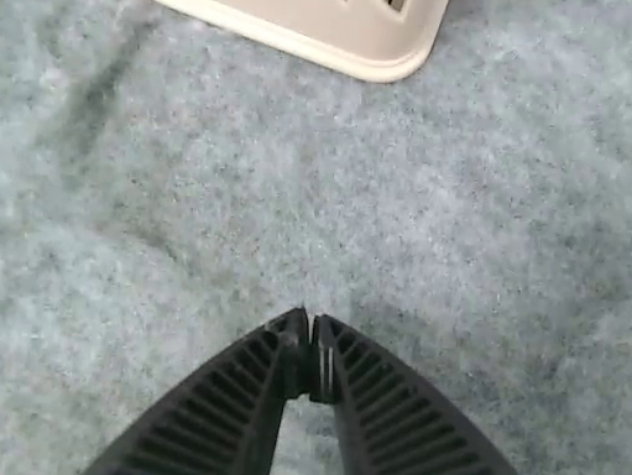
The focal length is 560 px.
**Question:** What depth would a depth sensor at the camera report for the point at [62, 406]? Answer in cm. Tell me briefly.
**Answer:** The camera is separated from the point at [62, 406] by 14.9 centimeters.

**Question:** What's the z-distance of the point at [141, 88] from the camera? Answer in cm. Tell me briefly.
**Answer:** Looking through the camera, the point at [141, 88] is about 17.8 centimeters away.

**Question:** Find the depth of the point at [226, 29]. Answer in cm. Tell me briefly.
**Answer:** The z-distance from the camera to the point at [226, 29] is 18.5 centimeters.

